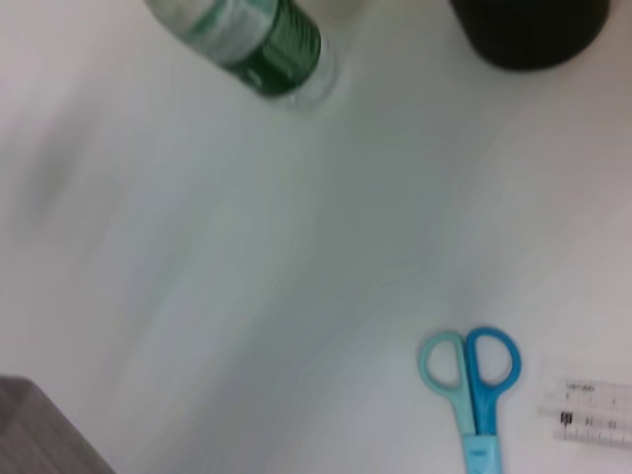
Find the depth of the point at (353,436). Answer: Maybe 0.344m.
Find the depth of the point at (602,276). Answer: Maybe 0.303m.
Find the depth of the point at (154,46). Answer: Maybe 0.478m.
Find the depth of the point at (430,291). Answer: Maybe 0.340m.
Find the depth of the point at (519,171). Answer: Maybe 0.332m.
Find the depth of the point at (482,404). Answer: Maybe 0.313m.
